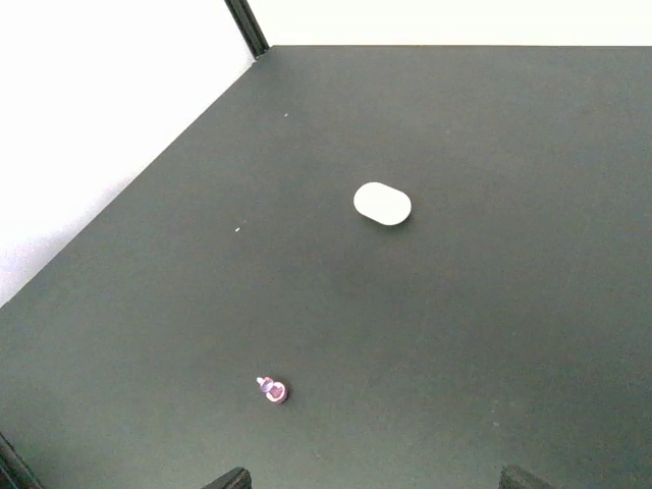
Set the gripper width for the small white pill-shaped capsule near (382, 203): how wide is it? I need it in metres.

0.038m

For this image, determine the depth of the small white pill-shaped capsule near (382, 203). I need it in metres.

0.453m

